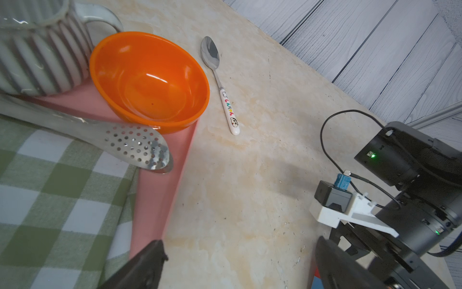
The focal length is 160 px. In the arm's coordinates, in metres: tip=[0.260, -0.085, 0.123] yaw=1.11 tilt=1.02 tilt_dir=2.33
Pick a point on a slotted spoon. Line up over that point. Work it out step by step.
Slotted spoon: pixel (132, 141)
Spot straight below the gripper: (187, 241)
Error right in the picture ≈ -0.072 m
Error up in the picture ≈ 0.073 m
Picture right, in the arm's axes = (cos(yaw), sin(yaw)) = (cos(1.11), sin(1.11)) = (0.445, 0.896)
Picture up, in the arm's axes = (-sin(yaw), cos(yaw)) = (-0.896, 0.445)
Move = error right · picture right + error up · picture up = -0.072 · (0.445, 0.896) + 0.073 · (-0.896, 0.445) = (-0.097, -0.032) m
New position = tip + move = (0.260, -0.085) + (-0.097, -0.032) = (0.163, -0.117) m
Distance to move = √((-0.097)² + (-0.032)²) = 0.102 m
Lined up already (within 0.02 m)? 0.102 ≥ 0.02, so no
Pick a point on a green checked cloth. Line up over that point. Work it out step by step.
Green checked cloth: pixel (66, 200)
Spot straight below the gripper: (187, 241)
Error right in the picture ≈ -0.108 m
Error up in the picture ≈ 0.029 m
Picture right, in the arm's axes = (cos(yaw), sin(yaw)) = (cos(1.11), sin(1.11)) = (0.445, 0.896)
Picture up, in the arm's axes = (-sin(yaw), cos(yaw)) = (-0.896, 0.445)
Move = error right · picture right + error up · picture up = -0.108 · (0.445, 0.896) + 0.029 · (-0.896, 0.445) = (-0.074, -0.084) m
New position = tip + move = (0.260, -0.085) + (-0.074, -0.084) = (0.186, -0.169) m
Distance to move = √((-0.074)² + (-0.084)²) = 0.112 m
Lined up already (within 0.02 m)? 0.112 ≥ 0.02, so no
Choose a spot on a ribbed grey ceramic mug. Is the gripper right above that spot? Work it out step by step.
Ribbed grey ceramic mug: pixel (45, 41)
Spot straight below the gripper: (187, 241)
Error right in the picture ≈ -0.141 m
Error up in the picture ≈ 0.127 m
Picture right, in the arm's axes = (cos(yaw), sin(yaw)) = (cos(1.11), sin(1.11)) = (0.445, 0.896)
Picture up, in the arm's axes = (-sin(yaw), cos(yaw)) = (-0.896, 0.445)
Move = error right · picture right + error up · picture up = -0.141 · (0.445, 0.896) + 0.127 · (-0.896, 0.445) = (-0.177, -0.070) m
New position = tip + move = (0.260, -0.085) + (-0.177, -0.070) = (0.083, -0.155) m
Distance to move = √((-0.177)² + (-0.070)²) = 0.190 m
Lined up (within 0.02 m)? 0.190 ≥ 0.02, so no
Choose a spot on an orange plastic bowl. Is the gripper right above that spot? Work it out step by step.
Orange plastic bowl: pixel (148, 77)
Spot straight below the gripper: (187, 241)
Error right in the picture ≈ -0.079 m
Error up in the picture ≈ 0.170 m
Picture right, in the arm's axes = (cos(yaw), sin(yaw)) = (cos(1.11), sin(1.11)) = (0.445, 0.896)
Picture up, in the arm's axes = (-sin(yaw), cos(yaw)) = (-0.896, 0.445)
Move = error right · picture right + error up · picture up = -0.079 · (0.445, 0.896) + 0.170 · (-0.896, 0.445) = (-0.187, 0.005) m
New position = tip + move = (0.260, -0.085) + (-0.187, 0.005) = (0.073, -0.080) m
Distance to move = √((-0.187)² + 0.005²) = 0.187 m
Lined up (within 0.02 m)? 0.187 ≥ 0.02, so no
